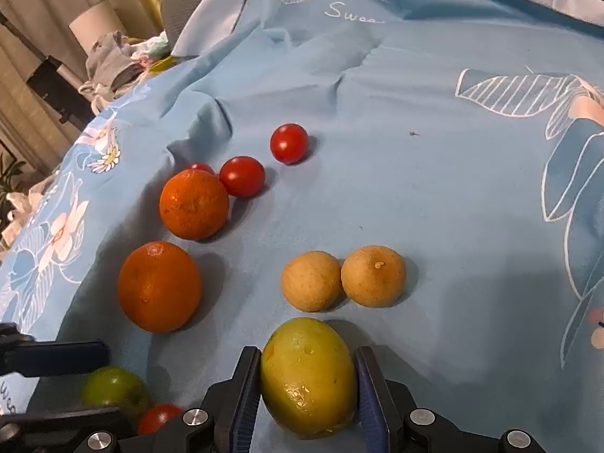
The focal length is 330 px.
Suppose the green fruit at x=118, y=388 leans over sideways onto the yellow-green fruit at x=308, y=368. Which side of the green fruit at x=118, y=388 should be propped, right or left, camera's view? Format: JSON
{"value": "right"}
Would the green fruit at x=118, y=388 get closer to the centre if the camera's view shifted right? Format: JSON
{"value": "no"}
